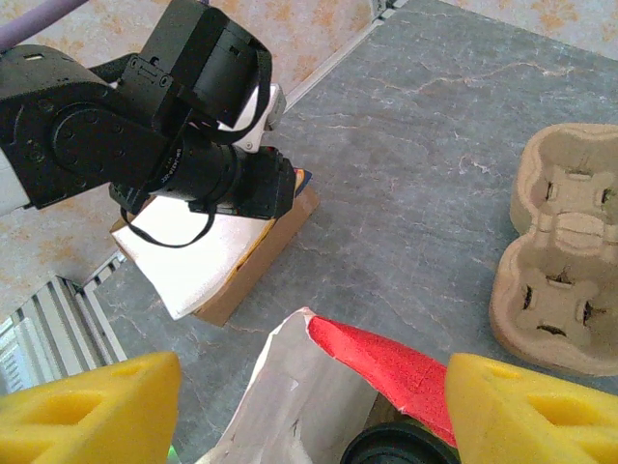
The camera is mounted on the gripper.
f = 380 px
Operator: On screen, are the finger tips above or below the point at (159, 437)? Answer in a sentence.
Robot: In the picture, the finger tips are above the point at (159, 437).
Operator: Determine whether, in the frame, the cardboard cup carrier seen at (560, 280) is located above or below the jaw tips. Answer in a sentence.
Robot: The cardboard cup carrier seen at (560, 280) appears above the jaw tips in the frame.
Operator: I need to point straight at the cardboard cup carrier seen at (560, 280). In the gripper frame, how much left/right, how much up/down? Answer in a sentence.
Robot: Move 222 millimetres to the right and 117 millimetres down.
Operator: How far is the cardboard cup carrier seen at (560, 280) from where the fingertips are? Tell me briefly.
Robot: 330 millimetres in a straight line.
